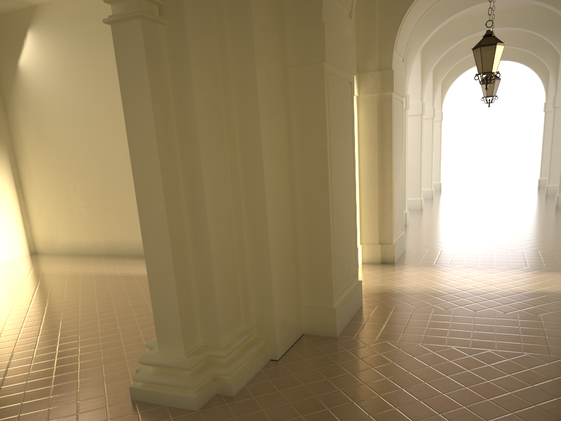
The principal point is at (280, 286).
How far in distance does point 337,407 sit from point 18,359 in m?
4.63

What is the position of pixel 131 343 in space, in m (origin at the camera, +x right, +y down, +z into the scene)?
(-2.18, 0.83, 7.03)

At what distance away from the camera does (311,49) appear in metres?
5.83

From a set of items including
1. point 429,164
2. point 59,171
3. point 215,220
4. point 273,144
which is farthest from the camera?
point 429,164

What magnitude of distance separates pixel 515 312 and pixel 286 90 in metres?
4.65

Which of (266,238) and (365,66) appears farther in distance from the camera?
(365,66)

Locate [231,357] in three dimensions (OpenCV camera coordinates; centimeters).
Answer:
(-57, 81, 558)

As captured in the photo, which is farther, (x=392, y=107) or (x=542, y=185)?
(x=542, y=185)

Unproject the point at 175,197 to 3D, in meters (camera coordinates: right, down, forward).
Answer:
(-1.09, -0.93, 4.95)

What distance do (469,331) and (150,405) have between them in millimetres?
4313

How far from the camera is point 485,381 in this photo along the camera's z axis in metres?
5.24

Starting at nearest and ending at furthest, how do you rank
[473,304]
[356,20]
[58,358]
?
[58,358]
[473,304]
[356,20]

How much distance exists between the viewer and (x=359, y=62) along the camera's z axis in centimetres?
980

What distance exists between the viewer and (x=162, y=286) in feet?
16.7

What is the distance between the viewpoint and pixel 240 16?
5100mm

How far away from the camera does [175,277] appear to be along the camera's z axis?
5008mm

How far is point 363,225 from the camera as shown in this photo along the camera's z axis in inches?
421

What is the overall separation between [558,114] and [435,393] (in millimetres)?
19184

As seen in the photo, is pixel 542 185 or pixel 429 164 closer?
pixel 429 164

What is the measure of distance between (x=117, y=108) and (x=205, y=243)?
9.13 meters

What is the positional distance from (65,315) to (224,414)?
4989 millimetres

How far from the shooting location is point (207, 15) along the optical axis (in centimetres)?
489

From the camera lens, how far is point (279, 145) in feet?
19.2
